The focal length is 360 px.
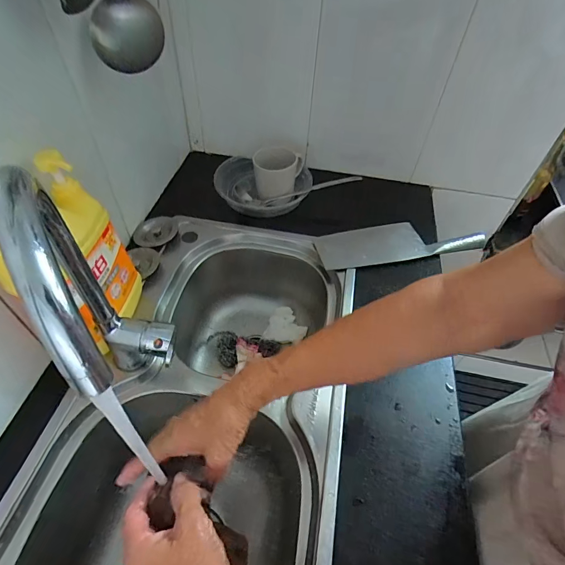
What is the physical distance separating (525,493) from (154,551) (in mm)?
356

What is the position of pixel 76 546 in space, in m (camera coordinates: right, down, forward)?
(-0.300, 0.386, 0.527)

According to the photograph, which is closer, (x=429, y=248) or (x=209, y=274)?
(x=429, y=248)

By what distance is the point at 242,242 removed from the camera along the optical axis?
701 mm

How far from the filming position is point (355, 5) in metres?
0.755

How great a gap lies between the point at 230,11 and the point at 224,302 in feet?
2.130

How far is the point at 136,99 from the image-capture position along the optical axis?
75.9cm

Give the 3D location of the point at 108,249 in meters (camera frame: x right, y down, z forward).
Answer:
(-0.231, -0.043, 0.481)

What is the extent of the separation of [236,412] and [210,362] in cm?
37.9

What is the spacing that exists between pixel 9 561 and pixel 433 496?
0.482m

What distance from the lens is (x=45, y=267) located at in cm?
20.4

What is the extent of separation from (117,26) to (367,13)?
591 millimetres

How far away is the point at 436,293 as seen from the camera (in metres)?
0.330

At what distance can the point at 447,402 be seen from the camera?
509mm

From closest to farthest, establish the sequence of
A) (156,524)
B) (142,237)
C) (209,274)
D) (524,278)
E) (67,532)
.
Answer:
(524,278)
(156,524)
(67,532)
(142,237)
(209,274)

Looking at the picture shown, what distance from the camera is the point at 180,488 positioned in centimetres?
33.9

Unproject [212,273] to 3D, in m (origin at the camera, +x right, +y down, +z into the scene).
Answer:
(-0.154, -0.019, 0.787)

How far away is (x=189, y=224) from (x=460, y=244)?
20.72 inches

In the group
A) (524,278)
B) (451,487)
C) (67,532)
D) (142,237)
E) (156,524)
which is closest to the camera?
(524,278)

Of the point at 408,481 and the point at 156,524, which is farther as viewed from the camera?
the point at 408,481

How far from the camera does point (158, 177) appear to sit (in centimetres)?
89.4

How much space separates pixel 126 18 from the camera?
0.432 metres

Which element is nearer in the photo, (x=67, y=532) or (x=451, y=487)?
(x=451, y=487)
